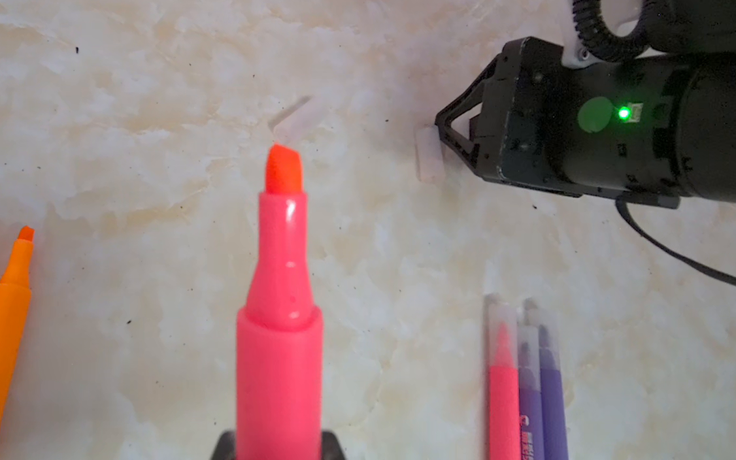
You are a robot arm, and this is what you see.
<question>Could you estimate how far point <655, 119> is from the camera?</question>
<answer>20.4 cm.</answer>
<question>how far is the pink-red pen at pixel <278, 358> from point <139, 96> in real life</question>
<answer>21.2 cm.</answer>
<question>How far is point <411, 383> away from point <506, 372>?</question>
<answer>5.9 cm.</answer>
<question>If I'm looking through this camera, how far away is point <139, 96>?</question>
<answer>22.3 cm.</answer>
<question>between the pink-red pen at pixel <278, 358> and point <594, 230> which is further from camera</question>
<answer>Point <594, 230>.</answer>
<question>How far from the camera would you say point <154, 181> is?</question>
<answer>21.5 cm.</answer>
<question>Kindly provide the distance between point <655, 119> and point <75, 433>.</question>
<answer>26.7 cm.</answer>
